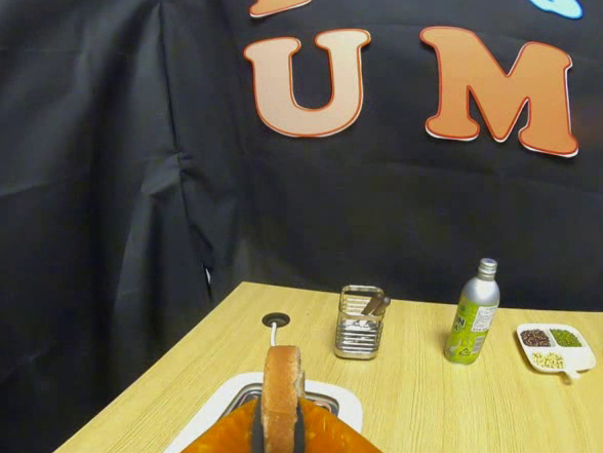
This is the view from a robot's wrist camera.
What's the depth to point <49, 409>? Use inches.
19.5 inches
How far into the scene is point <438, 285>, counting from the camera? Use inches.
30.4 inches
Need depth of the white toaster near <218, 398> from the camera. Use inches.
9.0 inches
